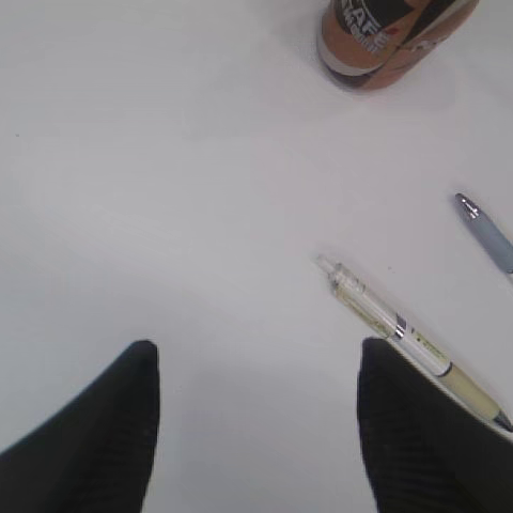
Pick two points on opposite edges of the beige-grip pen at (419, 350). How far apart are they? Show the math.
True size: about 14.8 cm
Edge pixels: (318, 262), (512, 431)
Size in pixels = sqrt((512 - 318)^2 + (431 - 262)^2) = 257 px
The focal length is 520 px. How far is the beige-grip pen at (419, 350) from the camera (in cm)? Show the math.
Depth = focal length * true size / size in pixels = 520 * 14.8 / 257 = 29.9 cm
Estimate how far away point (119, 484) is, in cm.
8.9
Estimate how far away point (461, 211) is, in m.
0.318
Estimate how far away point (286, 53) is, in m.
0.306
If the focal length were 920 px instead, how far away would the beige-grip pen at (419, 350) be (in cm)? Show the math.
Depth = focal length * true size / size in pixels = 920 * 14.8 / 257 = 53.0 cm
